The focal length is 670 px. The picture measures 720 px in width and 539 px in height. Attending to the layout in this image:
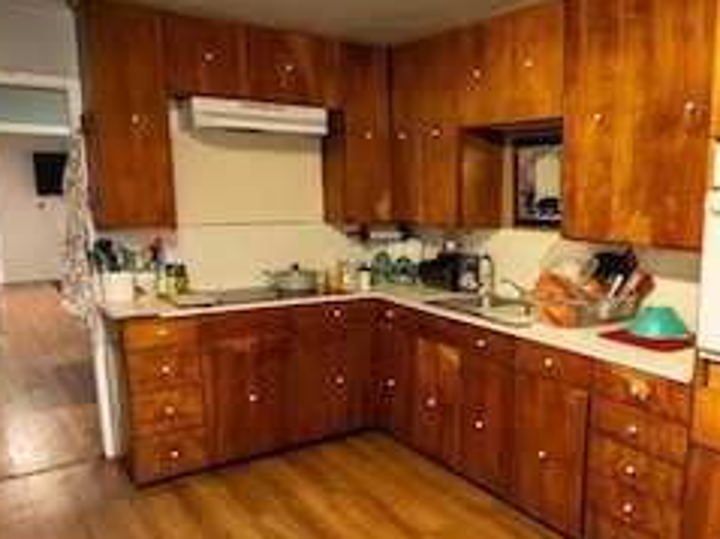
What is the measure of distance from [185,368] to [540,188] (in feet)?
6.64

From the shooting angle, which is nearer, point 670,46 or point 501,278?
point 670,46

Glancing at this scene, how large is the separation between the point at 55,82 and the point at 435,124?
1.91 m

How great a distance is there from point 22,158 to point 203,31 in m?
6.90

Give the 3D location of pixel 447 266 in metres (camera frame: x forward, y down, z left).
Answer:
(4.05, 0.00, -0.60)

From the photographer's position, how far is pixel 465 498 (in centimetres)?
307

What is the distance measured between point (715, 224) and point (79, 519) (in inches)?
116

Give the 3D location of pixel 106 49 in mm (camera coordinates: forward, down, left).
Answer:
(3558, -1006, 1102)

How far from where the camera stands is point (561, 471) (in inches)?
103

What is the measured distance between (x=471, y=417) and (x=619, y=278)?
0.97 metres

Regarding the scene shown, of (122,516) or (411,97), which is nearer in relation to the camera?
(122,516)

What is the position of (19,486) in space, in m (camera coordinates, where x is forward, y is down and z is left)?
(3.65, 1.11, 1.60)

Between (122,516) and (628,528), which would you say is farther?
(122,516)

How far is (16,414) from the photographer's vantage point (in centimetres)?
486

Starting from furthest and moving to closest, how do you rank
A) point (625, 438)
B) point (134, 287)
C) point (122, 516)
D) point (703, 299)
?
point (134, 287) → point (122, 516) → point (625, 438) → point (703, 299)

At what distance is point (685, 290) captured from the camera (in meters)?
2.71

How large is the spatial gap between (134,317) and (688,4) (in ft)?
8.87

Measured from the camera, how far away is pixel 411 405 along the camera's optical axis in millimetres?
3625

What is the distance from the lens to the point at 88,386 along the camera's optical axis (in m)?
5.41

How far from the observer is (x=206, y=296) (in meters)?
3.91

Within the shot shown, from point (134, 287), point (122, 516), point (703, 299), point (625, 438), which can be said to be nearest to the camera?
point (703, 299)

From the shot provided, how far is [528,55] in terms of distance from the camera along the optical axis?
3.10 m

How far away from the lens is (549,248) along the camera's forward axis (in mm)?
3440
